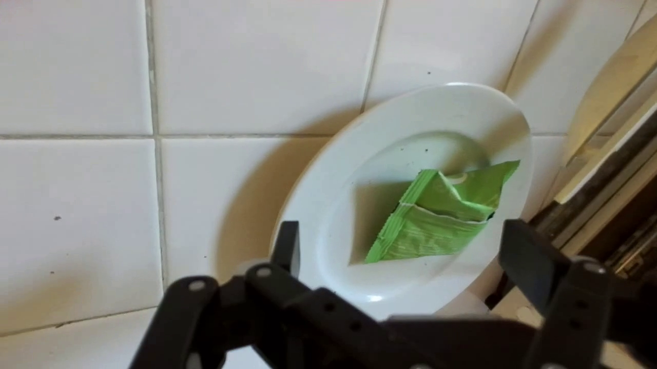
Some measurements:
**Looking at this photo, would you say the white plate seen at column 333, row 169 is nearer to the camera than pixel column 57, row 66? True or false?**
False.

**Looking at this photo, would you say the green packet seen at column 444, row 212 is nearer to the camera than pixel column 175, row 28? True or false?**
False.

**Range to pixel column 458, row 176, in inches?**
Looks like 10.1 inches.

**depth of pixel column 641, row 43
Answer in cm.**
21.5 centimeters or so.

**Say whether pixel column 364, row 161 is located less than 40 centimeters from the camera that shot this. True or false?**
True.

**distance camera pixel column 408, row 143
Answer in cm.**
The depth is 23.6 centimeters.

